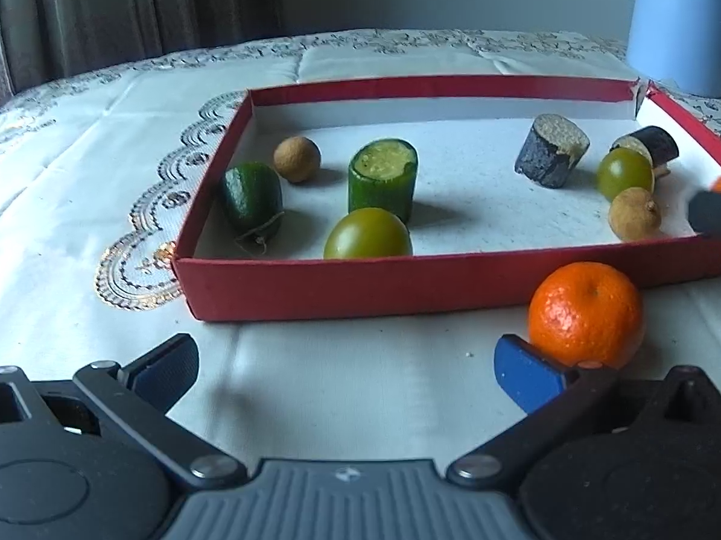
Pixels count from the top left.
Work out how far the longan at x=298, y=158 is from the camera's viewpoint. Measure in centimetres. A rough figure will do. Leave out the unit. 25
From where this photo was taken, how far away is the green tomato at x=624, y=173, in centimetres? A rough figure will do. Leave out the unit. 21
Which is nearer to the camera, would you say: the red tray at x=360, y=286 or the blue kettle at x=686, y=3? red tray
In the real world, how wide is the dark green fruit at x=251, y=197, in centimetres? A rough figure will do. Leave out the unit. 3
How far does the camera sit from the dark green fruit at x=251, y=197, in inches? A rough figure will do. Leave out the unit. 8
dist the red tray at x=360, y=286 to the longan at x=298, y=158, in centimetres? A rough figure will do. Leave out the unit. 11
